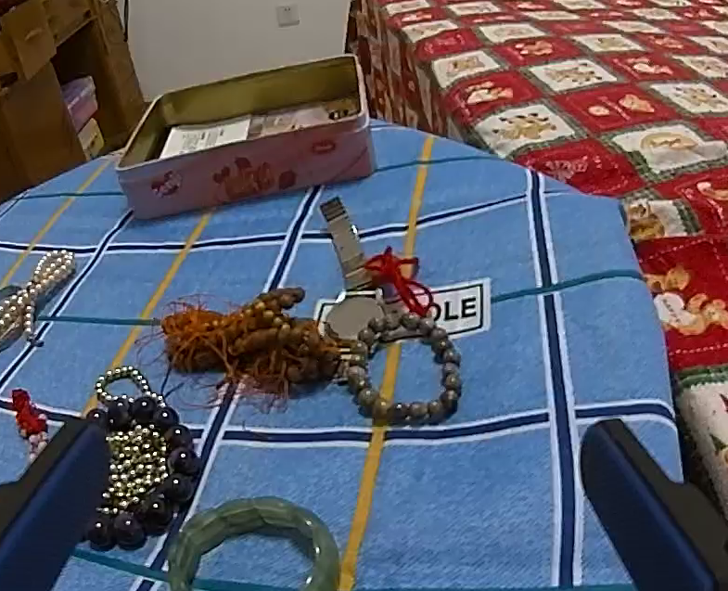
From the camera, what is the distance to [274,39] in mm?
2139

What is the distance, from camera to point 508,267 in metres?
0.300

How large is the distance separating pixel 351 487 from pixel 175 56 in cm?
229.2

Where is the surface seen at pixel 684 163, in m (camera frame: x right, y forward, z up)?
(0.244, 0.374, 0.096)

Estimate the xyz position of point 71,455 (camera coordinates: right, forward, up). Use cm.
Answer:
(-5.2, 9.0, -2.9)

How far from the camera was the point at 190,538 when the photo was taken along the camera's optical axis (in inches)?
8.03

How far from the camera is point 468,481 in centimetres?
21.1

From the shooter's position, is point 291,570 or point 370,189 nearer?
point 291,570

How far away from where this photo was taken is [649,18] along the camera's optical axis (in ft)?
2.432

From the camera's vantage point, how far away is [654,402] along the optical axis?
0.707ft

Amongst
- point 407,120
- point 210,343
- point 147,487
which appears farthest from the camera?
point 407,120

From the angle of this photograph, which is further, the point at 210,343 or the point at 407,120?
the point at 407,120

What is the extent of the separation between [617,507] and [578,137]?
1.356 feet

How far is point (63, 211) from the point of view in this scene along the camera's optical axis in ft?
1.487

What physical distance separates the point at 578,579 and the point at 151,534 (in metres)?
0.171

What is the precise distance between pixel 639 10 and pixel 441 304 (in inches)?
31.23

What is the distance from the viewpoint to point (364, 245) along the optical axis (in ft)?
1.165

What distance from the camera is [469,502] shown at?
0.665 ft

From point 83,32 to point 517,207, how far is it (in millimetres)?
1870

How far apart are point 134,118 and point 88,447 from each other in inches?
86.95

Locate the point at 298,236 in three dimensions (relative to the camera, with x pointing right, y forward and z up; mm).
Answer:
(-43, 373, 39)

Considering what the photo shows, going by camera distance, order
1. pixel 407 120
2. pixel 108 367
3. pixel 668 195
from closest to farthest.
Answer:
pixel 108 367 → pixel 668 195 → pixel 407 120
